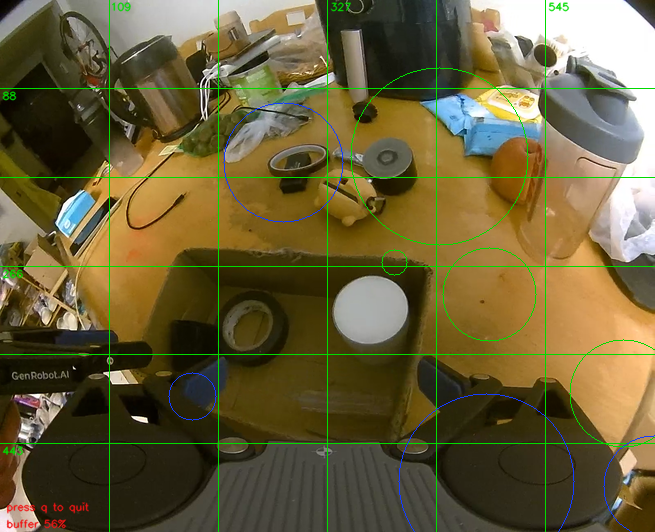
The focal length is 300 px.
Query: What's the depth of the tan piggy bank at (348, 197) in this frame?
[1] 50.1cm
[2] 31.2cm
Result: 2
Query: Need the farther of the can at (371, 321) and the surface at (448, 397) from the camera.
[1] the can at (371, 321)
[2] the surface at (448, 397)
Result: 1
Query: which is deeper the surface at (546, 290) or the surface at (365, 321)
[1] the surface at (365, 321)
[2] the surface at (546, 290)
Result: 2
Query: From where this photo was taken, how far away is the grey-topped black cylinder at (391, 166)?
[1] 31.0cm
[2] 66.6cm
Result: 1
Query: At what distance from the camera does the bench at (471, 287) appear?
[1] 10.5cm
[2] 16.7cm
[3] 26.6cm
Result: 3
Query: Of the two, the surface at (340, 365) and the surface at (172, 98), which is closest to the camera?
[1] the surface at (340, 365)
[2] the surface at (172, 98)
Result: 1
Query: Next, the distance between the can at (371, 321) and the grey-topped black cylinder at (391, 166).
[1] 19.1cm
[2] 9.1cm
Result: 1
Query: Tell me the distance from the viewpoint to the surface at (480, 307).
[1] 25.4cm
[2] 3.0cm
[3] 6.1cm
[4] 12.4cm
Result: 1
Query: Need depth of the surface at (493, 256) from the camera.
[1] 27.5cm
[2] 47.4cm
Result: 1
